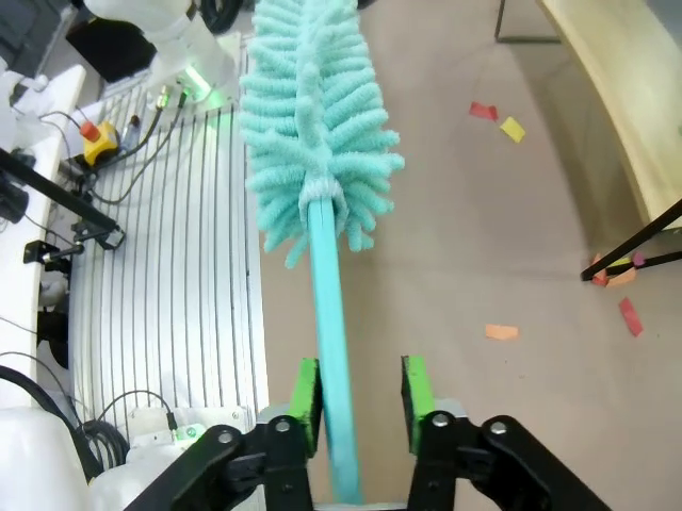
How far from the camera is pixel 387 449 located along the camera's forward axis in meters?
0.40

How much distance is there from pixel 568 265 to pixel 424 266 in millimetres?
171

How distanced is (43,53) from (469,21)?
3.33 meters

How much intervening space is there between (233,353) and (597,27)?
65.2 centimetres

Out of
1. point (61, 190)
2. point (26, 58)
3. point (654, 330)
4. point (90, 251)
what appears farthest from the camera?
point (26, 58)

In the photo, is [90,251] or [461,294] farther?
[90,251]

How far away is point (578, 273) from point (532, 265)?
0.06 m

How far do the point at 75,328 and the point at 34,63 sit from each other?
2.91 m

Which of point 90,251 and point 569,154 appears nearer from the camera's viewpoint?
point 569,154

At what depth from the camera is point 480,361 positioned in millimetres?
393

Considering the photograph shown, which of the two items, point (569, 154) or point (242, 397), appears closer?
point (569, 154)

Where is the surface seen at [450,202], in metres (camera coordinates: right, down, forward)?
(0.144, -0.076, 0.446)

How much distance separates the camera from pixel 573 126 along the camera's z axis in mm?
419

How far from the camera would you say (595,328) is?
359 mm

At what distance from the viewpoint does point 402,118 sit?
49.3 centimetres

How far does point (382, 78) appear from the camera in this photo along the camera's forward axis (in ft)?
1.71

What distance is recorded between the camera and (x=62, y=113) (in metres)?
0.82

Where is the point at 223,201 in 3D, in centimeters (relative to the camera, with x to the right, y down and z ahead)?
(-18.6, -11.3, 65.9)

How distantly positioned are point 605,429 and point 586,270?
0.18m

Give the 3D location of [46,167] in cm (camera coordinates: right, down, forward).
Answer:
(-71.3, -24.9, 77.6)

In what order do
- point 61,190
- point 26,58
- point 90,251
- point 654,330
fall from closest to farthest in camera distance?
point 654,330
point 61,190
point 90,251
point 26,58

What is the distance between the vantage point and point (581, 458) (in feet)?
1.07

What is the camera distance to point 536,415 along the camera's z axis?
0.36 m
